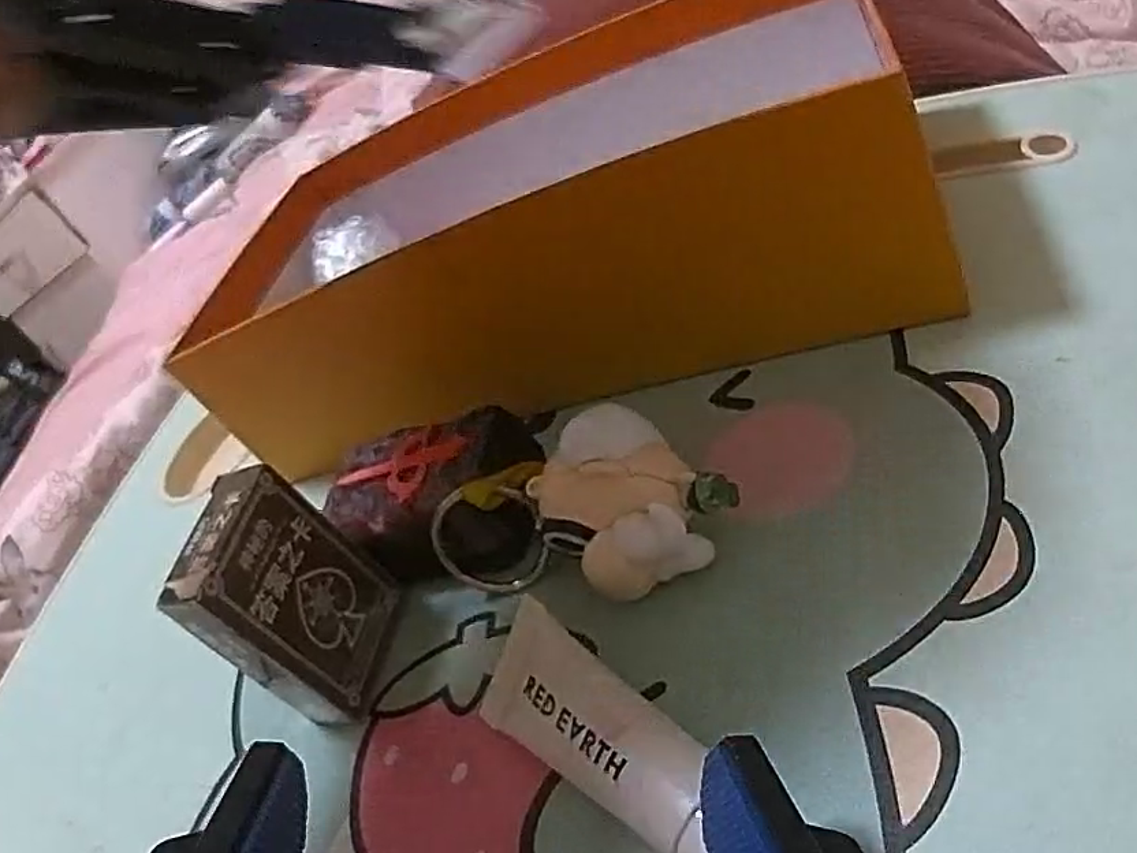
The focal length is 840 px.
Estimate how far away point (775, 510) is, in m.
0.177
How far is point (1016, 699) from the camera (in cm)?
12.2
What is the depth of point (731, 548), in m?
0.177
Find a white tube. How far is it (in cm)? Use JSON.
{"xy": [593, 745], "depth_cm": 15.1}
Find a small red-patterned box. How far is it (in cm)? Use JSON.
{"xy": [429, 472], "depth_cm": 20.6}
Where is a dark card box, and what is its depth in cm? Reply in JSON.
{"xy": [279, 602], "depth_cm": 19.2}
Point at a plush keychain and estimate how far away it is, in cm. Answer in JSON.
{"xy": [627, 499], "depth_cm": 16.8}
